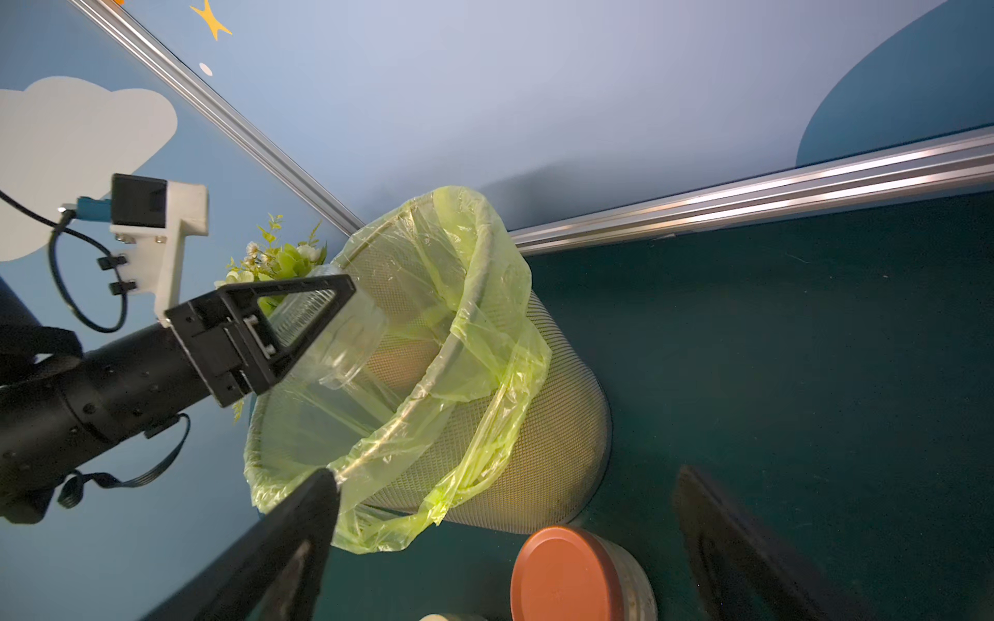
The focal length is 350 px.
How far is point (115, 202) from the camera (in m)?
0.21
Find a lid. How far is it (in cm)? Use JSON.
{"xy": [564, 578], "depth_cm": 25.6}
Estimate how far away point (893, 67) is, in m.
0.28
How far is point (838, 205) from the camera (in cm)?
35.9
